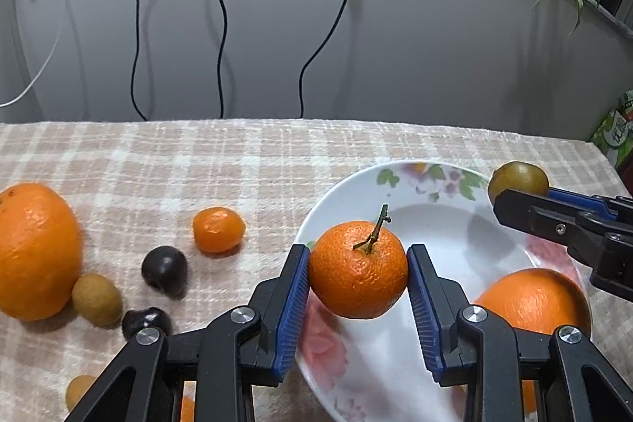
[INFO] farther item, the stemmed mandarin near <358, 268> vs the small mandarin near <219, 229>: small mandarin
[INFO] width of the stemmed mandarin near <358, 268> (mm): 35
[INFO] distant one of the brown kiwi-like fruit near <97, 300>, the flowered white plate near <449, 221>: flowered white plate
